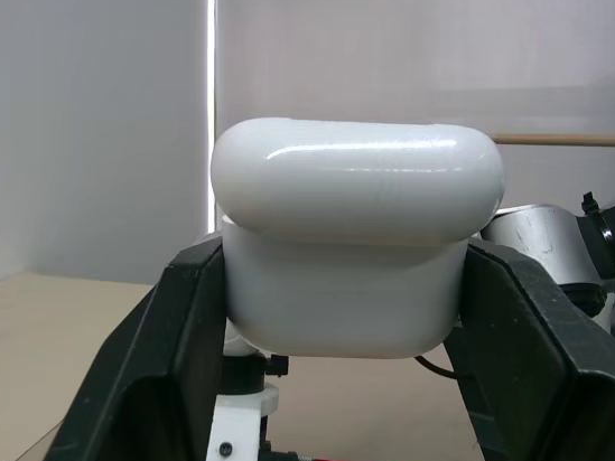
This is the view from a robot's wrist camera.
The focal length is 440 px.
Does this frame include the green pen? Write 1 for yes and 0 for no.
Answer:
0
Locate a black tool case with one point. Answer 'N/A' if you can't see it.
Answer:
N/A
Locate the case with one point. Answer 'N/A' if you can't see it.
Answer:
(355, 254)
